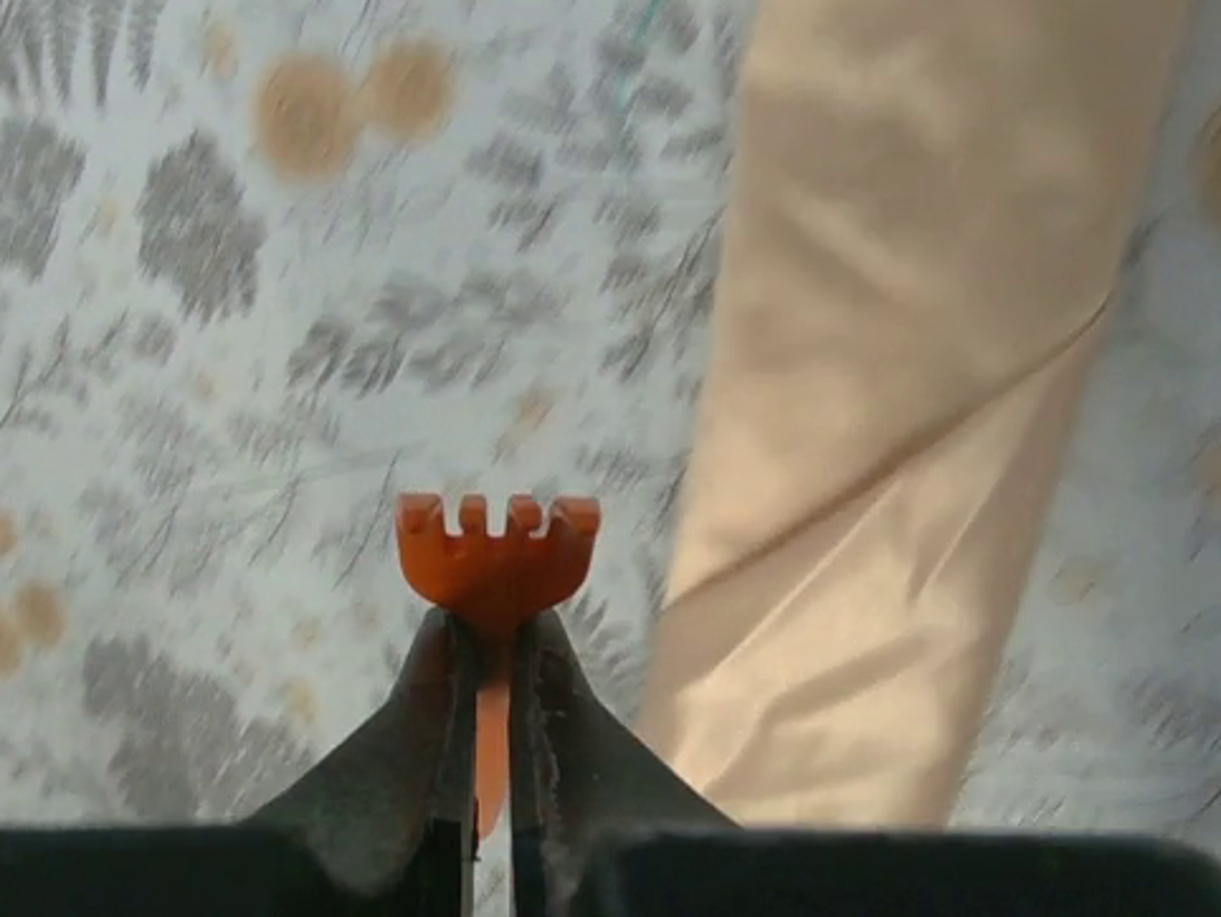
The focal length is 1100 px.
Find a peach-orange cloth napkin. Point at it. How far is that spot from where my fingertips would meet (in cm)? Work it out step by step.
Where the fingertips would meet: pixel (495, 628), depth ~ 14.9 cm
Peach-orange cloth napkin: pixel (963, 36), depth ~ 24.9 cm
Forward = object depth - fingertip depth = 24.9 - 14.9 = 10.0 cm
Right of the fingertips ~ 10.6 cm
Down from the fingertips ~ -12.3 cm
Straight-line distance = sqrt(forward**2 + right**2 + down**2) = sqrt(10.0**2 + 10.6**2 + (-12.3)**2) = 19.1 cm
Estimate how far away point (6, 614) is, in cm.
48.0
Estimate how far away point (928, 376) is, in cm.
26.2
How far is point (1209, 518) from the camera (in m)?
0.25
